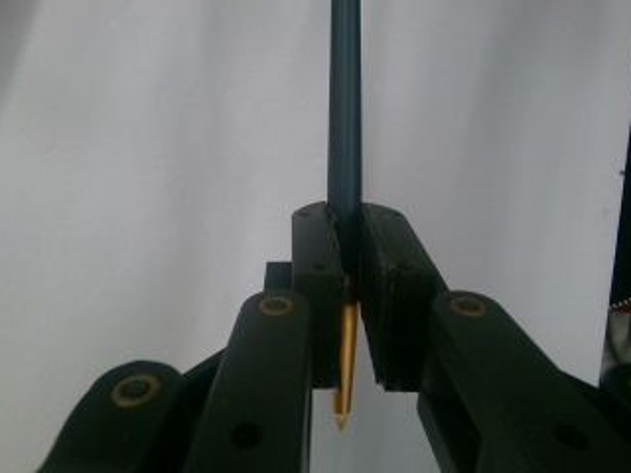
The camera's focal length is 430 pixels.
Distance of the long shaft at x=342, y=109 from the lens?
A: 90 mm
B: 187 mm
A
What's the distance from my viewpoint to point x=454, y=424?
A: 135 mm
B: 65 mm
B
What's the camera's distance to point x=103, y=87?
A: 168 mm
B: 236 mm
A
What distance separates point x=83, y=298 from the camera?
A: 268 mm
B: 160 mm
B
What distance is point x=178, y=190 from the camera at?
A: 69 mm
B: 107 mm
C: 168 mm
C
the depth at point x=486, y=186?
A: 89 mm
B: 792 mm
C: 382 mm
D: 184 mm
D
How far is the long shaft at x=342, y=109 away from point x=470, y=26?
A: 68 mm
B: 261 mm
C: 133 mm
D: 511 mm
C
Quick one: depth of point x=470, y=26?
A: 376 mm
B: 189 mm
B
